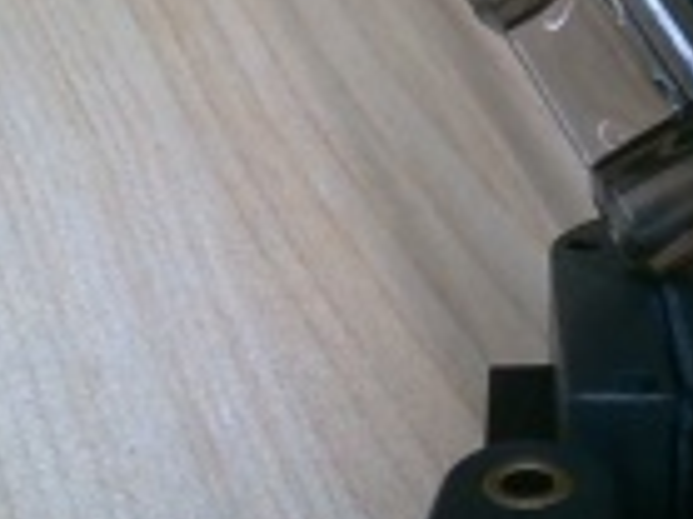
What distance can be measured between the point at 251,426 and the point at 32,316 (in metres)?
0.028

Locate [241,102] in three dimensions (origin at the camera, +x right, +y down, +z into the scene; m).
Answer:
(-0.012, -0.019, 0.134)

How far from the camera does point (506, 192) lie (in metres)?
0.124

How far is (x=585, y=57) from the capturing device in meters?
0.077

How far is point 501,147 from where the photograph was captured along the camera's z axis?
0.414 feet

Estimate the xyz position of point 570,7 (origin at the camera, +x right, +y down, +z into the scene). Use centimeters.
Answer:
(1.6, -1.8, 7.7)

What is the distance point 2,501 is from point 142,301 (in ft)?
0.082

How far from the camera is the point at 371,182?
12.8 centimetres

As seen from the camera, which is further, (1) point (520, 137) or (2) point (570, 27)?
(1) point (520, 137)

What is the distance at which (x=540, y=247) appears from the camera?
12.2cm

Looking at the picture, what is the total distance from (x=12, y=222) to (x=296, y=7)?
42 mm

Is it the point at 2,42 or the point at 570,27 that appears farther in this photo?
the point at 2,42

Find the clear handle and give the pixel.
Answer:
[600, 87]

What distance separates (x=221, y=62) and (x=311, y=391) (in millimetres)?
42

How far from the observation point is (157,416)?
124 millimetres

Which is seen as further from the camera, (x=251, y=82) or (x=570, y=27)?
(x=251, y=82)

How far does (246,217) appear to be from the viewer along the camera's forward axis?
0.129 meters

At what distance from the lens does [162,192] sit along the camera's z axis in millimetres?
132
